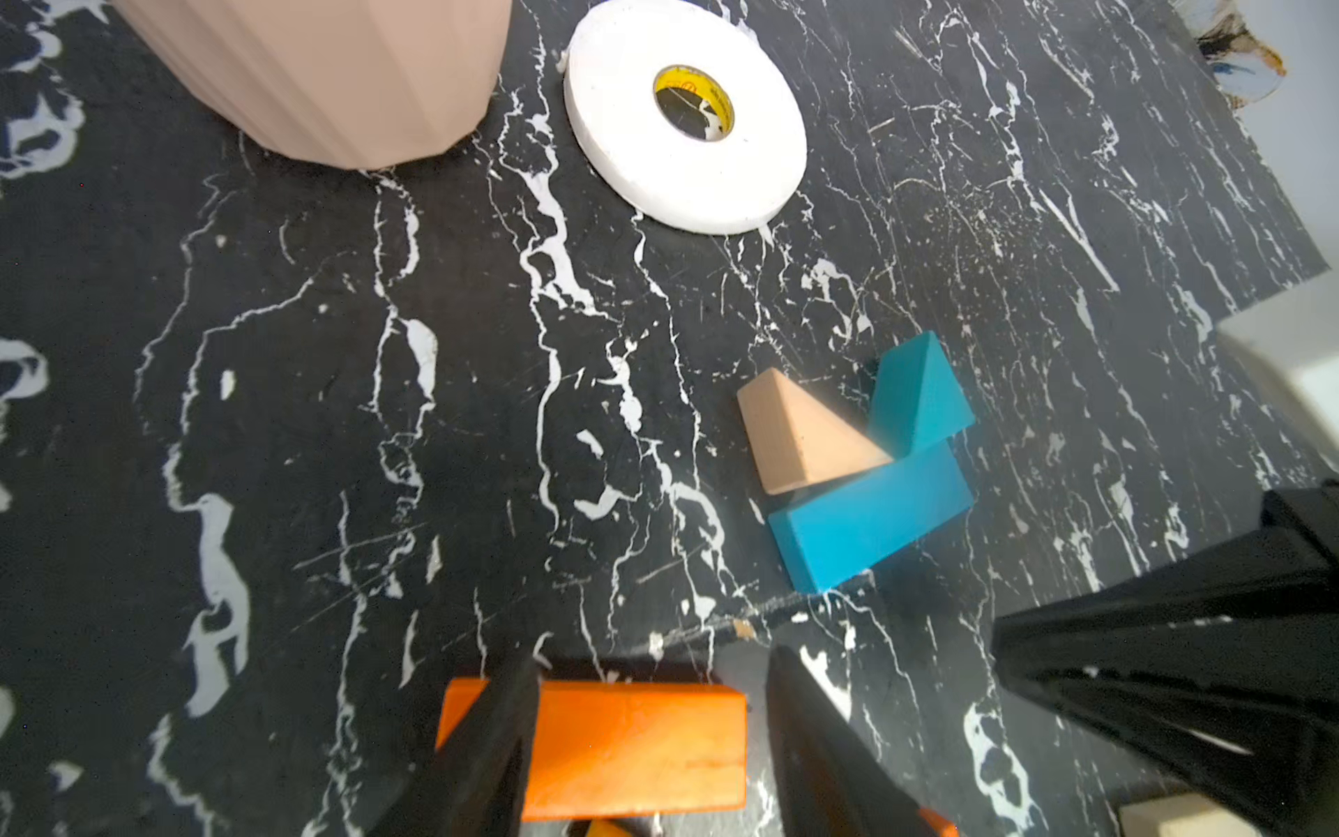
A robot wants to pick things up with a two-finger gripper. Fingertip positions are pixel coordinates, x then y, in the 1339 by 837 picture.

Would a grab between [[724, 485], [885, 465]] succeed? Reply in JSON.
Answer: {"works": false, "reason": "blocked"}

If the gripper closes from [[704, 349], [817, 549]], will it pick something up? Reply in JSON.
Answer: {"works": true}

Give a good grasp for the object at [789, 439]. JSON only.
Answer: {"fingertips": [[789, 363], [822, 547]]}

